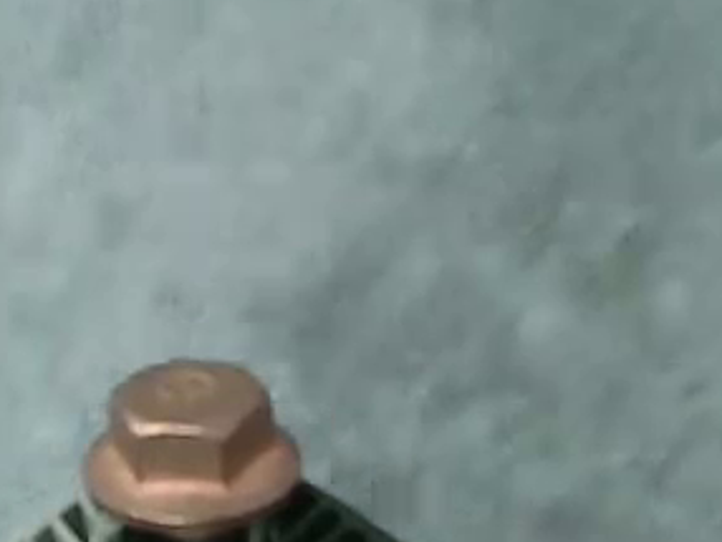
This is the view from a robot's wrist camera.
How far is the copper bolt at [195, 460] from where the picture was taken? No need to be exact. 106 mm.
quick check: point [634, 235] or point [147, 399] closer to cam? Closer: point [147, 399]
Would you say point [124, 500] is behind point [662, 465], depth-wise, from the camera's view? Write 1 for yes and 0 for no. 0
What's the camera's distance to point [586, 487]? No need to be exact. The camera is 140 mm from point [586, 487].
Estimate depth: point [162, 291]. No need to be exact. Approximately 134 mm.
